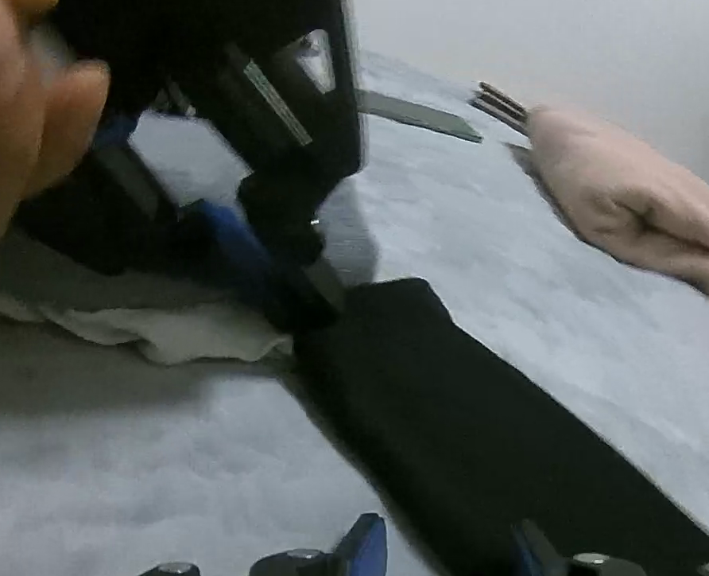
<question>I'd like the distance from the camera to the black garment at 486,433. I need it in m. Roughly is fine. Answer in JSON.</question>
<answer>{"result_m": 0.20}</answer>
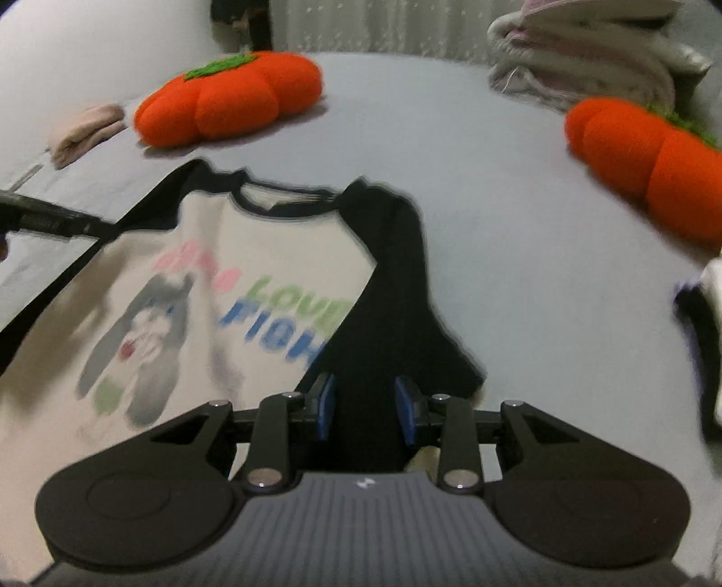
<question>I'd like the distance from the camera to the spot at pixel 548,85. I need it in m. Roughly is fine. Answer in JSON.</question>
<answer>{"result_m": 0.62}</answer>
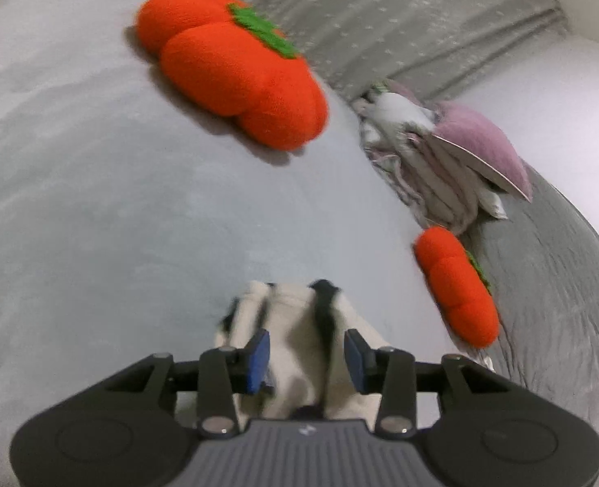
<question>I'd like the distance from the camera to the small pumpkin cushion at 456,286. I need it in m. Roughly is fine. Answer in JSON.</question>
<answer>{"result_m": 0.66}</answer>
